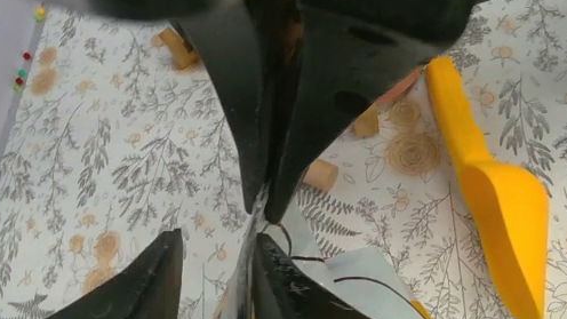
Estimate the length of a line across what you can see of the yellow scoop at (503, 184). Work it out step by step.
Physical size ≈ 4.8 cm
Edges: (465, 198), (533, 175)
Apparent size = √((533 − 465)² + (198 − 175)²) = 72 px
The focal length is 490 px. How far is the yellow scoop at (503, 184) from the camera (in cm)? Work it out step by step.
Distance = focal length × physical size ÷ apparent size = 490 × 4.8 ÷ 72 = 32.7 cm
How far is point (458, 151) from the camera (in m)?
0.372
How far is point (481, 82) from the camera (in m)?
0.421
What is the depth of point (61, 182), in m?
0.548
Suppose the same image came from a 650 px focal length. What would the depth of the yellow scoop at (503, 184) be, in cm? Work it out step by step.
Distance = focal length × physical size ÷ apparent size = 650 × 4.8 ÷ 72 = 43.3 cm
